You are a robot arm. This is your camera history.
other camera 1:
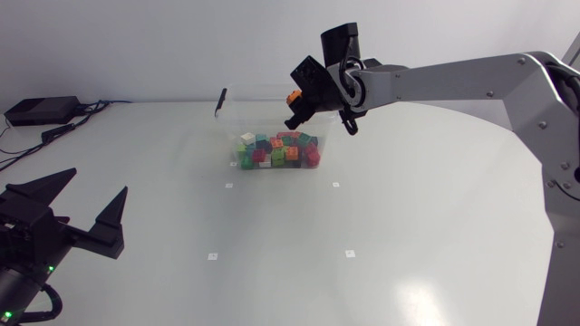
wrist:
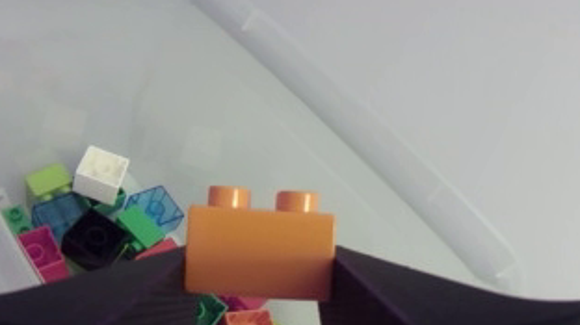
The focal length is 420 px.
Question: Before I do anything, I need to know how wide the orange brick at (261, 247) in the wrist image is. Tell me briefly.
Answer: It's about 0.018 m across.

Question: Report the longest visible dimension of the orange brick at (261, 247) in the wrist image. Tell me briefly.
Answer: Best guess, 0.030 m.

